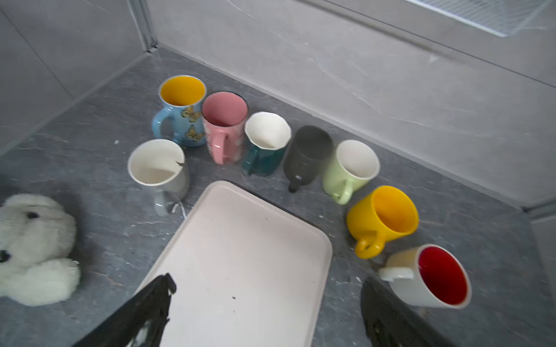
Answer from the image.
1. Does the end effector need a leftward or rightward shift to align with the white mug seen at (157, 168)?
left
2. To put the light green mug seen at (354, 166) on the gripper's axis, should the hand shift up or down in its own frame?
down
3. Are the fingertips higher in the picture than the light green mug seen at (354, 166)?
nope
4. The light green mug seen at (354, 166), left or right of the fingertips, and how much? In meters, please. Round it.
right 0.19 m
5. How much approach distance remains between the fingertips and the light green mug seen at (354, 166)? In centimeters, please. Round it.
roughly 30 cm
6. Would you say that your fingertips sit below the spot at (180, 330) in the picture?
nope
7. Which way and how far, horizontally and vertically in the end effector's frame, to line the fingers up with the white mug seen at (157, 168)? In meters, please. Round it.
left 0.18 m, down 0.06 m
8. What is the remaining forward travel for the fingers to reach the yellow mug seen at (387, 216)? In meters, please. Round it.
roughly 0.24 m
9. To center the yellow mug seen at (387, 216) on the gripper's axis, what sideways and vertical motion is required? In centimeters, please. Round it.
right 24 cm, down 15 cm
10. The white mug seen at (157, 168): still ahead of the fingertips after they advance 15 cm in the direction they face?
yep
